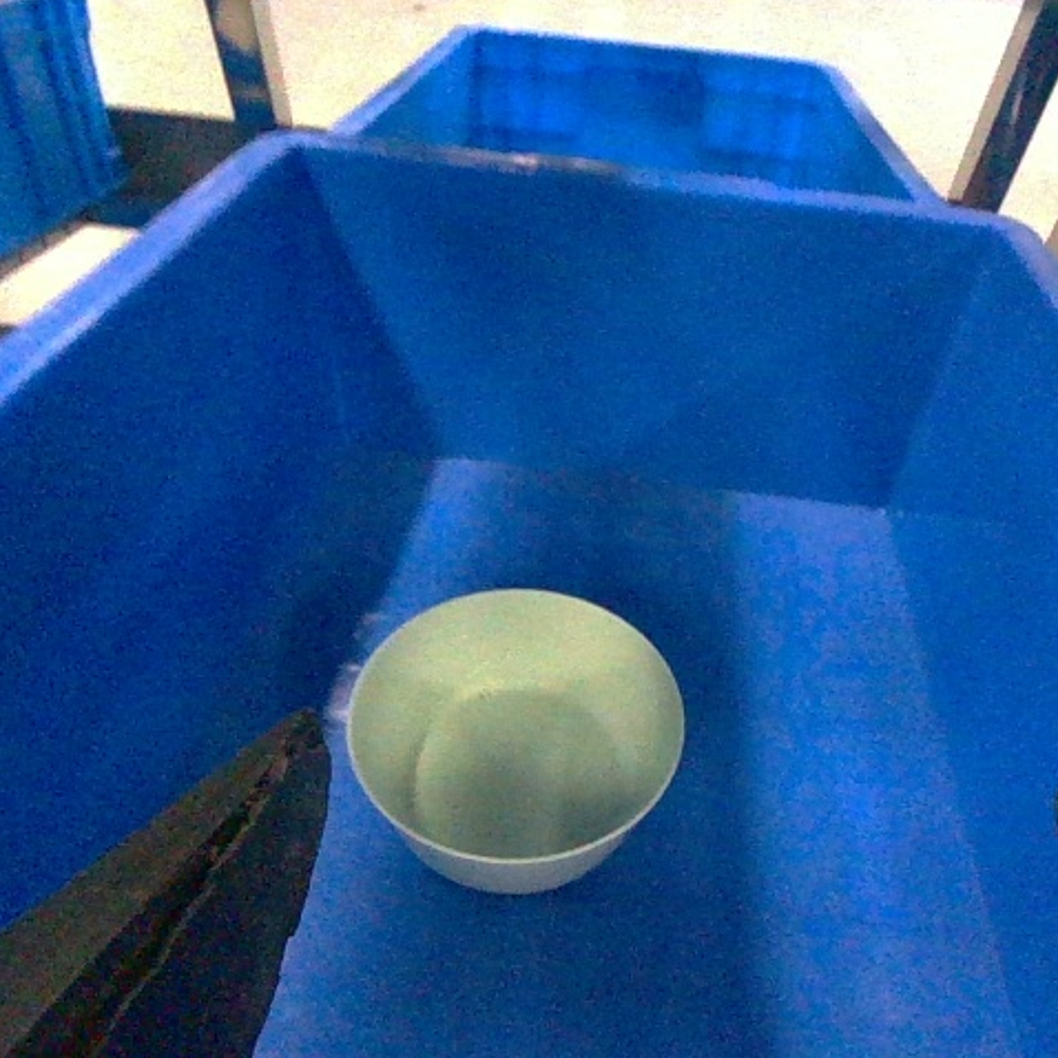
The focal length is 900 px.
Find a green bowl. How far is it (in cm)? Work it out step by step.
Location: (516, 738)
Opposite edges: (403, 831), (631, 624)
Apparent size = √((631 - 403)² + (831 - 624)²) = 308 px
Actual size ≈ 11.7 cm
Distance from the camera = focal length × actual size / apparent size = 900 × 11.7 / 308 = 34.2 cm
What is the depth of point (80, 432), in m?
0.263
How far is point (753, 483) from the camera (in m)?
0.507
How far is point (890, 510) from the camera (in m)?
0.494
